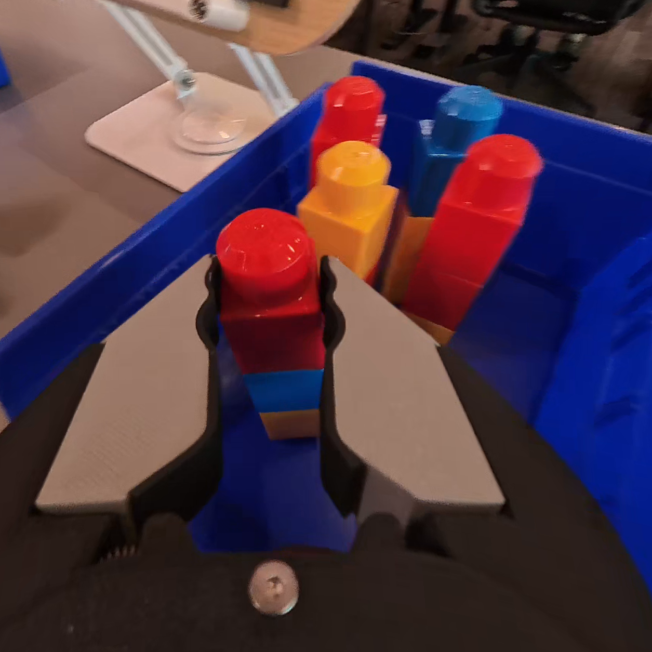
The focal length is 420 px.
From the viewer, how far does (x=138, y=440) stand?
69 millimetres

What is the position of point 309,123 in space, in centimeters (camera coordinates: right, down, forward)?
(-1.2, -12.5, 25.0)

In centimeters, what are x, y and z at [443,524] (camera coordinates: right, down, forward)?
(1.6, 2.8, 6.5)

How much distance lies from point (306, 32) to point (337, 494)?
8.60 inches

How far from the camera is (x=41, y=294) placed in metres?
0.275

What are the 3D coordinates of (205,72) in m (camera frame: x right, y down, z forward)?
(-0.144, -0.301, 0.460)

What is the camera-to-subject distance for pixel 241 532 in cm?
20.7

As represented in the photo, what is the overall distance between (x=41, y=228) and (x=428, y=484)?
36.1 cm

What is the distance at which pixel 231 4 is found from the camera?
206mm

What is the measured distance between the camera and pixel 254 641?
0.154ft

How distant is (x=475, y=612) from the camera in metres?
0.053

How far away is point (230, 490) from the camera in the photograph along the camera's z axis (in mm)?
216

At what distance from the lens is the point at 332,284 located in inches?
4.72

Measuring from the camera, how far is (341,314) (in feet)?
0.345
